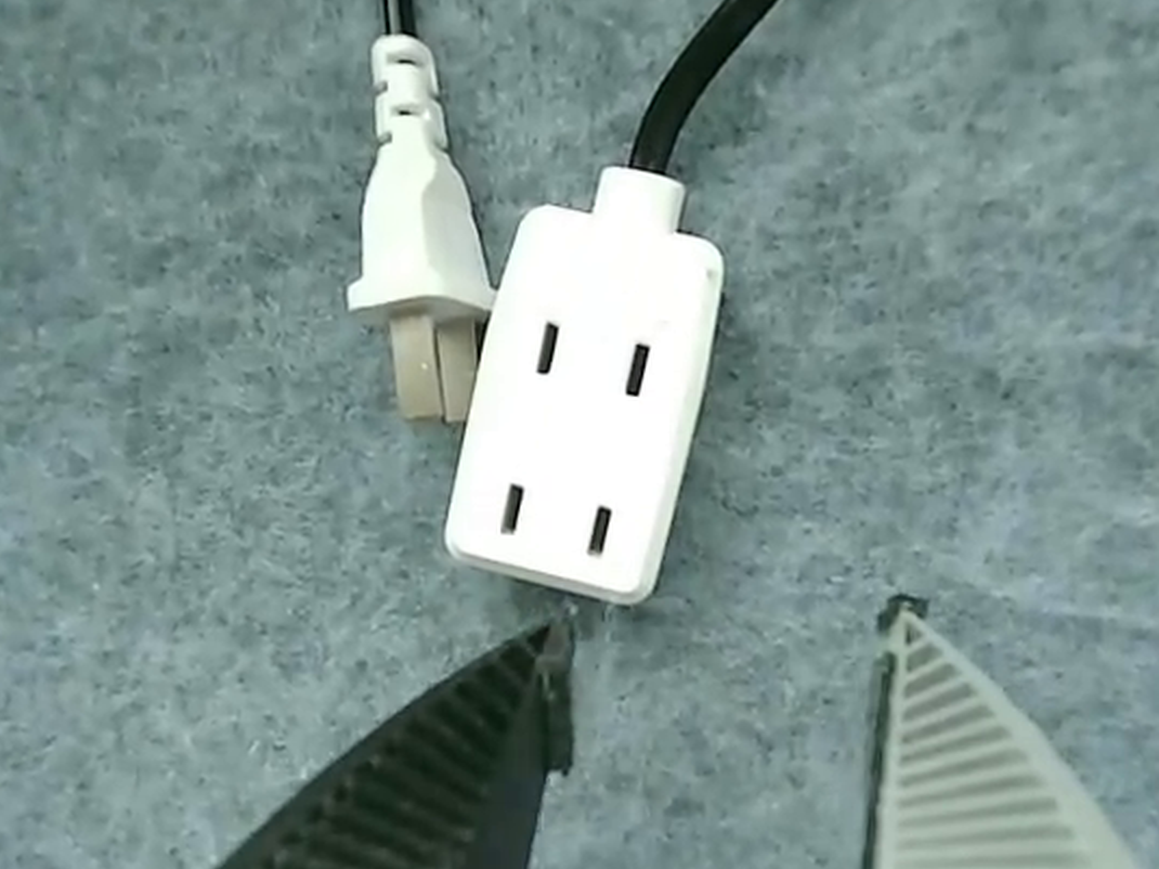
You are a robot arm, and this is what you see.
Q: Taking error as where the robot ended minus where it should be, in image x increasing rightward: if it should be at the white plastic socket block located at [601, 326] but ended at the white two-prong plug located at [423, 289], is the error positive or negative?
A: negative
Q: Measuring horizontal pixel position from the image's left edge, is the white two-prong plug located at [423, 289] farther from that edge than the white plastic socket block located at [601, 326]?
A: no
